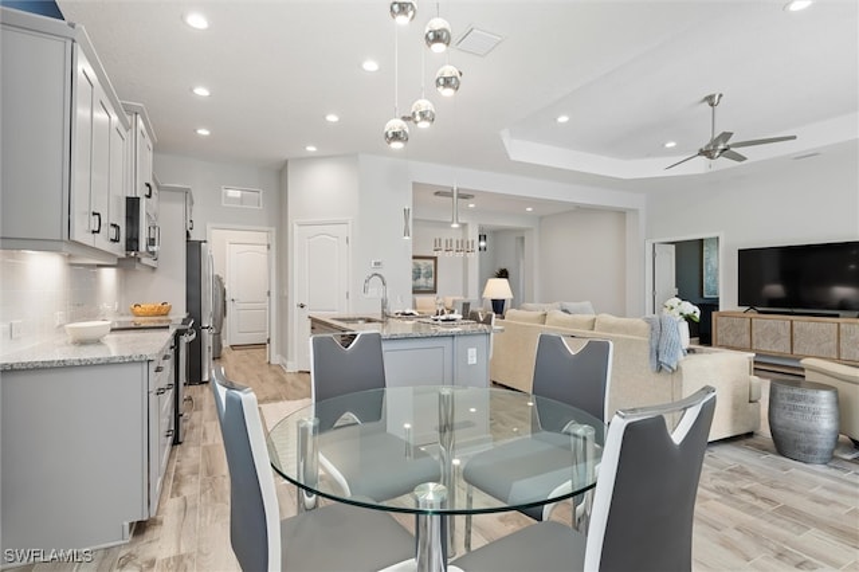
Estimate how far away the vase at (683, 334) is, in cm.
335.0
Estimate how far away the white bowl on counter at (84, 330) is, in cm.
236.7
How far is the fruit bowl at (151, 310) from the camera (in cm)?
386.3
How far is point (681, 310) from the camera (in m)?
3.412
